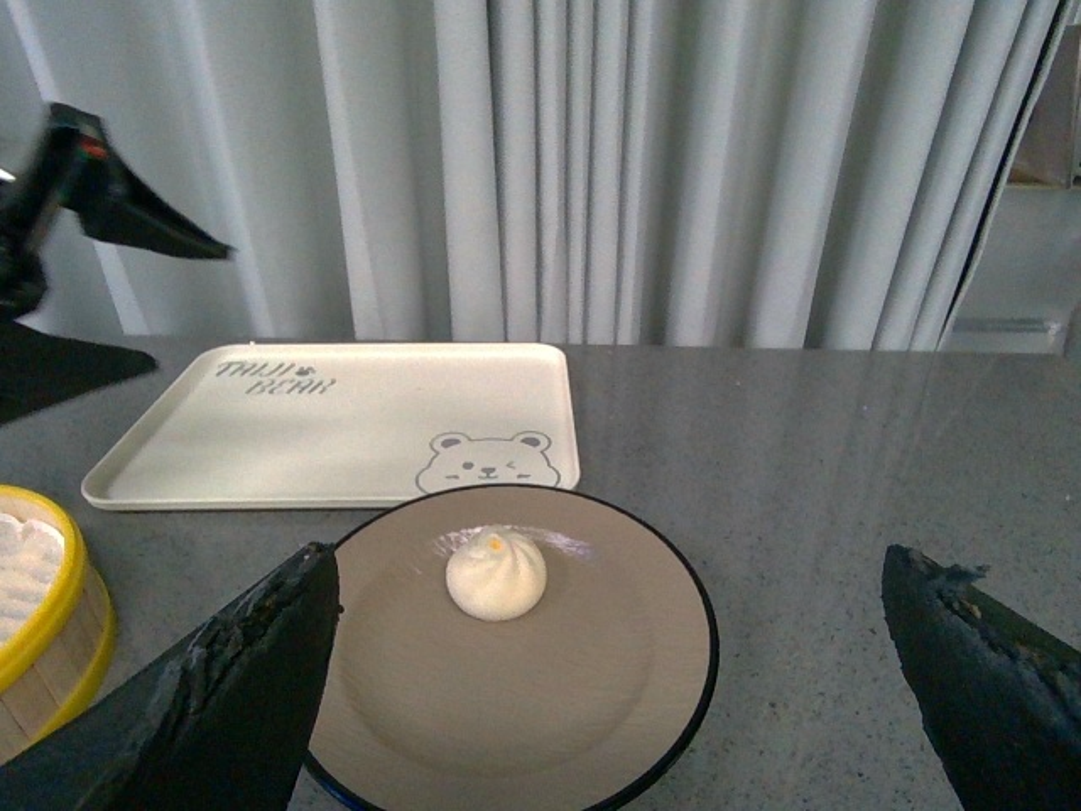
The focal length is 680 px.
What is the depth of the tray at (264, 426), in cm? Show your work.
Actual size ≈ 38.3 cm
Edge pixels: (131, 428), (574, 423)
Apparent size = √((574 − 131)² + (428 − 423)²) = 443 px
Depth = focal length × actual size / apparent size = 680 × 38.3 / 443 = 58.8 cm
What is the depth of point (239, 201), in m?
0.666
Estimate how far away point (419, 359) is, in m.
0.723
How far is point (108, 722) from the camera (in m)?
0.063
